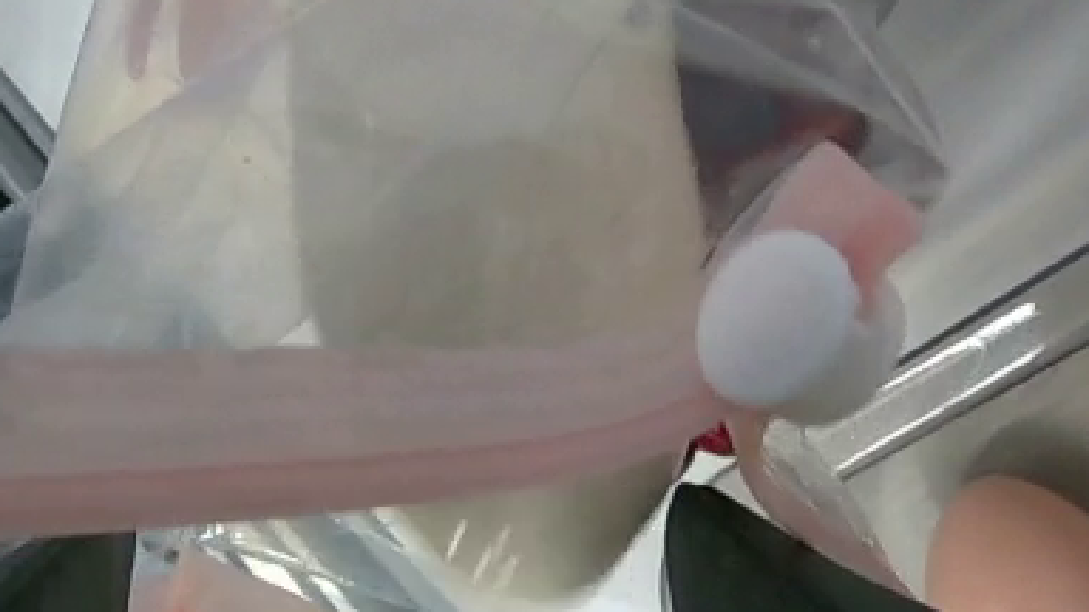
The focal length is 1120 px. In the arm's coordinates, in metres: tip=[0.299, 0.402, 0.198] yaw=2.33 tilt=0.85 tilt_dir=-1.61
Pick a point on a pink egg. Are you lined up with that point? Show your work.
Pink egg: pixel (1039, 576)
Where the gripper would land if it went straight down: (847, 263)
Error right in the picture ≈ 0.060 m
Error up in the picture ≈ -0.058 m
Picture right, in the arm's axes = (cos(yaw), sin(yaw)) = (cos(2.33), sin(2.33)) = (-0.688, 0.725)
Picture up, in the arm's axes = (-sin(yaw), cos(yaw)) = (-0.725, -0.688)
Move = error right × picture right + error up × picture up = 0.060 × (-0.688, 0.725) + (-0.058) × (-0.725, -0.688) = (0.001, 0.083) m
Target = tip + move = (0.299, 0.402) + (0.001, 0.083) = (0.300, 0.485) m
Length of the move = √(0.001² + 0.083²) = 0.083 m
Lined up (within 0.02 m)? 0.083 ≥ 0.02, so no
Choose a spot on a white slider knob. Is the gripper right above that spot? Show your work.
White slider knob: pixel (784, 321)
Where the gripper would land if it went straight down: (847, 263)
Error right in the picture ≈ 0.051 m, ignoring height (the point only appears left of the landing spot because of the viewpoint)
Error up in the picture ≈ 0.035 m, ignoring height (the point only appears below the landing spot because of the viewpoint)
Picture right, in the arm's axes = (cos(yaw), sin(yaw)) = (cos(2.33), sin(2.33)) = (-0.688, 0.725)
Picture up, in the arm's axes = (-sin(yaw), cos(yaw)) = (-0.725, -0.688)
Move = error right × picture right + error up × picture up = 0.051 × (-0.688, 0.725) + 0.035 × (-0.725, -0.688) = (-0.060, 0.013) m
Target = tip + move = (0.299, 0.402) + (-0.060, 0.013) = (0.239, 0.415) m
Length of the move = √((-0.060)² + 0.013²) = 0.061 m
Lined up (within 0.02 m)? 0.061 ≥ 0.02, so no
